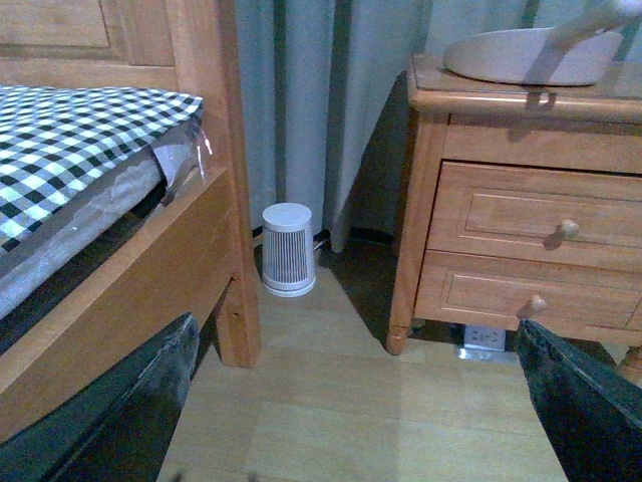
- the dustpan at (532, 56) z distance from camera: 50 centimeters.
- the small white ribbed bin at (288, 249) ↔ the dustpan at (532, 56) distance: 56 centimeters.
- the small white ribbed bin at (288, 249) measured width: 12 centimeters.
